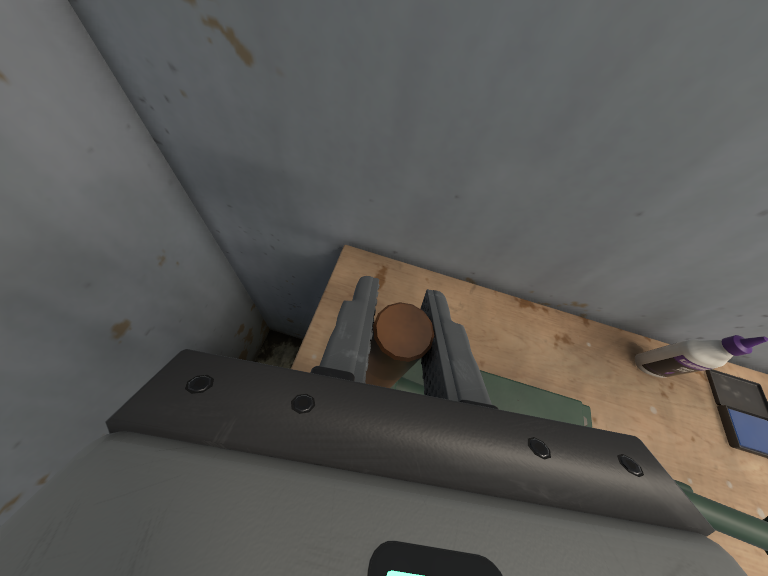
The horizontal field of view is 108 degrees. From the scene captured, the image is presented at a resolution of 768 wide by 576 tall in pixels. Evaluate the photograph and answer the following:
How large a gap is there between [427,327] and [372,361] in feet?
0.106

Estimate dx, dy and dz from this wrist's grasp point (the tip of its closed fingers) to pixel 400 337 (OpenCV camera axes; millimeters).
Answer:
(-2, 13, -44)

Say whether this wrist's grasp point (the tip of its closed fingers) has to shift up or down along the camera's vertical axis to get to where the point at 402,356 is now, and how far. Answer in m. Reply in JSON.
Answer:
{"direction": "down", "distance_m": 0.020}

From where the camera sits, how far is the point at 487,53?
0.272 m

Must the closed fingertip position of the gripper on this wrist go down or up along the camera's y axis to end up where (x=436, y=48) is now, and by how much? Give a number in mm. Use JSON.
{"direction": "up", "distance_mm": 246}

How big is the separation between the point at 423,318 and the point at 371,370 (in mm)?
43

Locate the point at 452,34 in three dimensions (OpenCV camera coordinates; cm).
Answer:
(6.6, -24.3, 26.7)

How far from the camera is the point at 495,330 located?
0.544 meters

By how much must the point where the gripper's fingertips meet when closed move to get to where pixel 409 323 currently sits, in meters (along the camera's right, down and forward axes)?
(0.002, 0.008, -0.040)

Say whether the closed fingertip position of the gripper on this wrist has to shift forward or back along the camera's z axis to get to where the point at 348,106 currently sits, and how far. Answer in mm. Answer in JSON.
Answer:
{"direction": "forward", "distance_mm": 197}

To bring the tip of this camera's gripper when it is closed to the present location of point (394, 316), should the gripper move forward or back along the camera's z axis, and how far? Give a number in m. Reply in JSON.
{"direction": "back", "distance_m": 0.040}

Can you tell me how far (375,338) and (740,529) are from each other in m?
0.287

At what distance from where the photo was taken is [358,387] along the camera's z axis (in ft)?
0.207

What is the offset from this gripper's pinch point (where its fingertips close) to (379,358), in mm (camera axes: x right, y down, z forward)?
(-10, 23, -38)

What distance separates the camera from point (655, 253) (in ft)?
1.359

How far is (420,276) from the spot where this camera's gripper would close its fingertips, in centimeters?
43.2

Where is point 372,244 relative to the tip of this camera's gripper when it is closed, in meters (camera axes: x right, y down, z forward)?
(-0.032, -0.095, 0.419)

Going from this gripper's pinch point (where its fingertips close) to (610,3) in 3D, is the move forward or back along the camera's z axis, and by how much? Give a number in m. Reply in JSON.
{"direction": "forward", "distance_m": 0.073}

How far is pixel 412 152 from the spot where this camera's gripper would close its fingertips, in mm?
298

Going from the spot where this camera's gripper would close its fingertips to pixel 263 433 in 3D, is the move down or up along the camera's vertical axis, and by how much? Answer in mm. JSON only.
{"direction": "down", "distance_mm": 20}
